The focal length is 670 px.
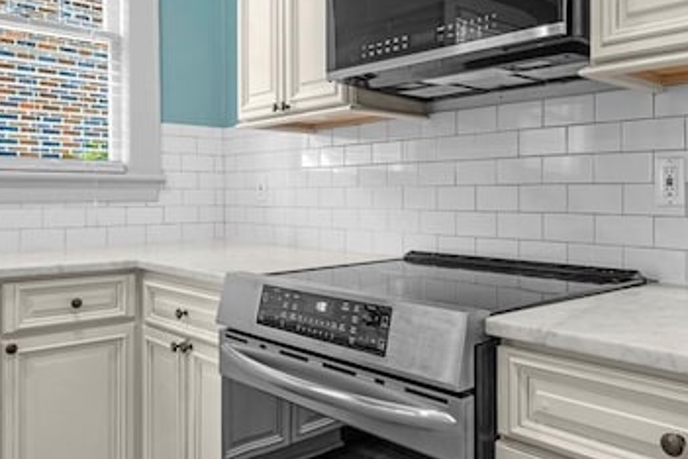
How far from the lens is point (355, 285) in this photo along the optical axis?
5.50ft

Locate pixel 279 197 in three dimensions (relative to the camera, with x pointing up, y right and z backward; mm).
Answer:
(147, -275, -3018)

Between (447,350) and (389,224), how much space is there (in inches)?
47.6

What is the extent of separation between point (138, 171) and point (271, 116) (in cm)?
99

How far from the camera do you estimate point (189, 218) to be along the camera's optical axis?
331 centimetres

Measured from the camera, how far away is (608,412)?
1096mm

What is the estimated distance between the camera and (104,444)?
8.18ft

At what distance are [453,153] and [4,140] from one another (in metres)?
1.80

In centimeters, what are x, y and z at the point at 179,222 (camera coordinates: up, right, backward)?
(4, -76, -328)

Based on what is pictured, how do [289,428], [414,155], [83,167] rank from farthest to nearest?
[83,167]
[414,155]
[289,428]

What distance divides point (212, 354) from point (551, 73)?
128cm

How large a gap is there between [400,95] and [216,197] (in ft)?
4.93

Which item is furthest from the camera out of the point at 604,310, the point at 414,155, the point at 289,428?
the point at 414,155

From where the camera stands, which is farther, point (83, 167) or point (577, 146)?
point (83, 167)

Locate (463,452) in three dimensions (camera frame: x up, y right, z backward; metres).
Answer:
(-0.41, 0.22, -1.25)

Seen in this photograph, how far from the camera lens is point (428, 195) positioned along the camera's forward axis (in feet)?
7.50

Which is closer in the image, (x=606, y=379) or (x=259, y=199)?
(x=606, y=379)

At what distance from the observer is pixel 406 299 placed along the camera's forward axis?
1.43 m

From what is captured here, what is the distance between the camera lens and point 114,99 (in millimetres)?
3109

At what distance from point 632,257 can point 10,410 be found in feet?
6.43

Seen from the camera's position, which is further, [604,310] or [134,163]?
[134,163]

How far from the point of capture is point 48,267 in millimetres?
2314

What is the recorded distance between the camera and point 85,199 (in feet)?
9.86
